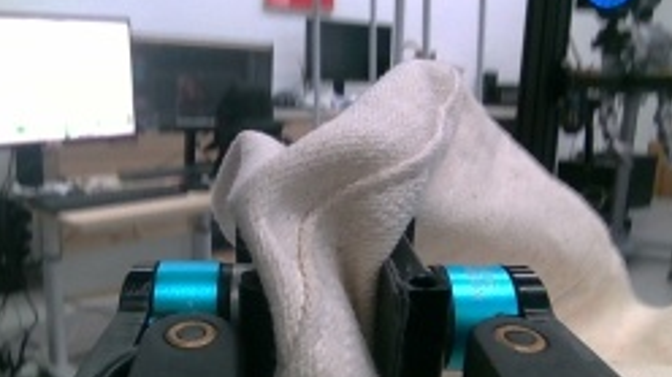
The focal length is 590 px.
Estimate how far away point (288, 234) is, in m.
0.093
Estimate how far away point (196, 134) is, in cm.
218.1
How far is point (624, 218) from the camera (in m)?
3.682
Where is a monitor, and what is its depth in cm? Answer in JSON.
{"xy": [20, 77], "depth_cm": 163.5}
